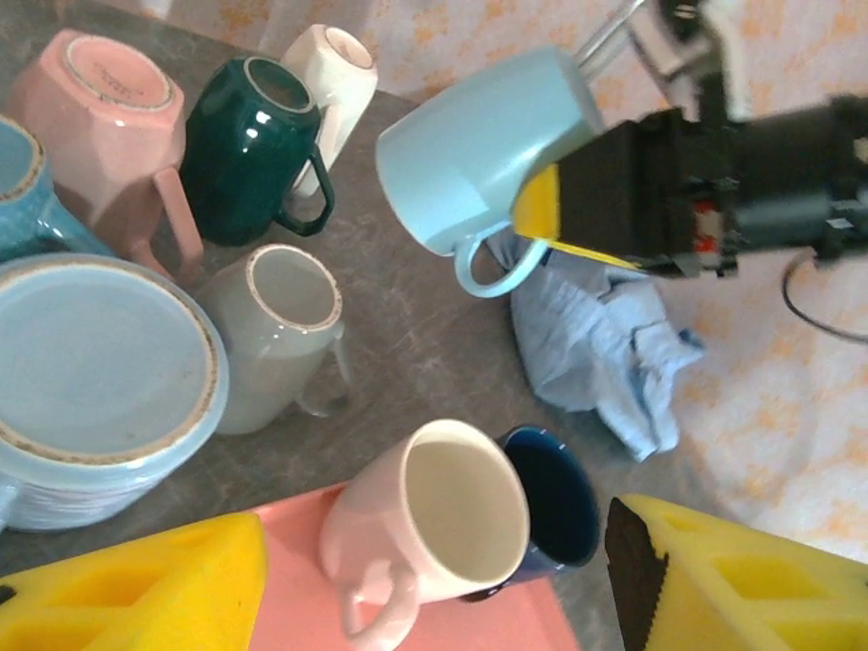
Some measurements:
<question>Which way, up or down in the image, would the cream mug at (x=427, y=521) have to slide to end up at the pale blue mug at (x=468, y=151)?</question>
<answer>up</answer>
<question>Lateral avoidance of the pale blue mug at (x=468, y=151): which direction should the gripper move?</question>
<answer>left</answer>
